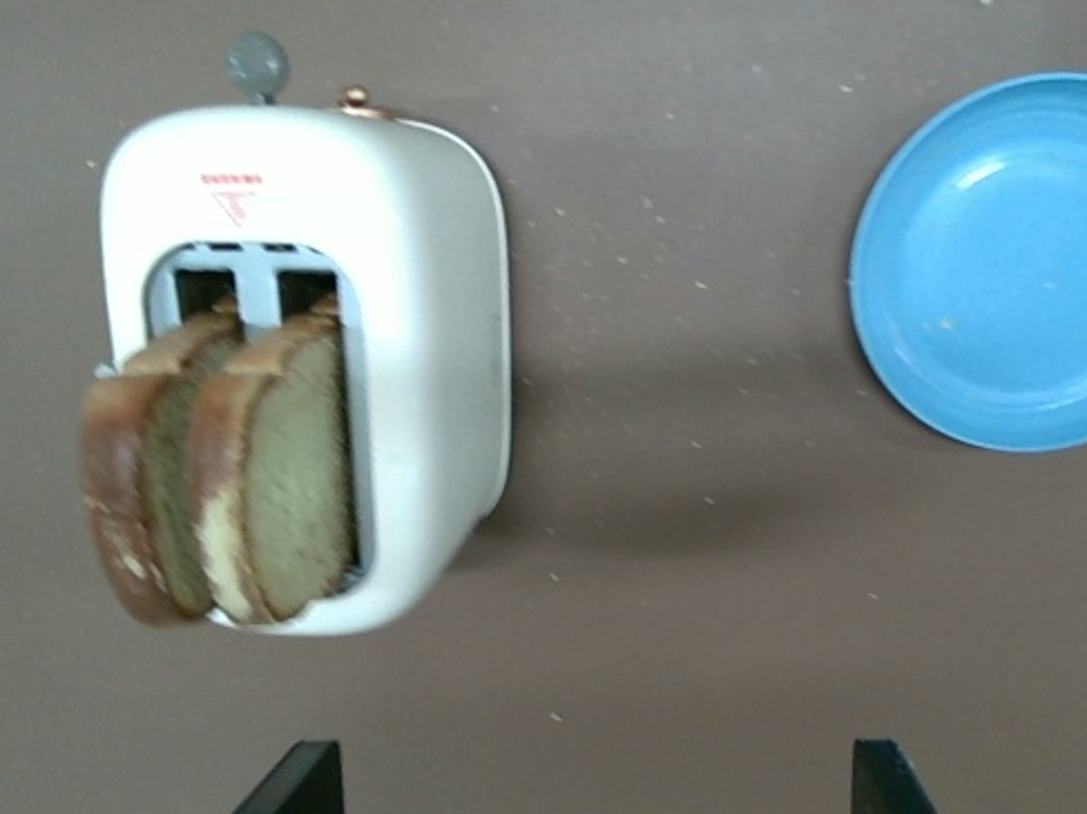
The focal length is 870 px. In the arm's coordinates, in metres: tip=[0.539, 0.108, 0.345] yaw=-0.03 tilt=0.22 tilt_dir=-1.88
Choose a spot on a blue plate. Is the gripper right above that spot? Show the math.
Blue plate: pixel (1045, 262)
Spot straight below the gripper: (673, 359)
Gap right in the picture ≈ 0.204 m
Gap up in the picture ≈ 0.054 m
Picture right, in the arm's axes = (cos(yaw), sin(yaw)) = (cos(-0.03), sin(-0.03)) = (1.000, -0.030)
Picture up, in the arm's axes = (-sin(yaw), cos(yaw)) = (0.030, 1.000)
Move = gap right × picture right + gap up × picture up = 0.204 × (1.000, -0.030) + 0.054 × (0.030, 1.000) = (0.206, 0.048) m
Target = tip + move = (0.539, 0.108) + (0.206, 0.048) = (0.745, 0.156) m
Length of the move = √(0.206² + 0.048²) = 0.212 m
Lined up (within 0.02 m)? 0.212 ≥ 0.02, so no
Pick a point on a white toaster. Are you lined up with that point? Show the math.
White toaster: pixel (436, 355)
Spot straight below the gripper: (673, 359)
Gap right in the picture ≈ -0.092 m
Gap up in the picture ≈ 0.034 m
Picture right, in the arm's axes = (cos(yaw), sin(yaw)) = (cos(-0.03), sin(-0.03)) = (1.000, -0.030)
Picture up, in the arm's axes = (-sin(yaw), cos(yaw)) = (0.030, 1.000)
Move = gap right × picture right + gap up × picture up = -0.092 × (1.000, -0.030) + 0.034 × (0.030, 1.000) = (-0.091, 0.037) m
Target = tip + move = (0.539, 0.108) + (-0.091, 0.037) = (0.448, 0.145) m
Length of the move = √((-0.091)² + 0.037²) = 0.098 m
Lined up (within 0.02 m)? 0.098 ≥ 0.02, so no
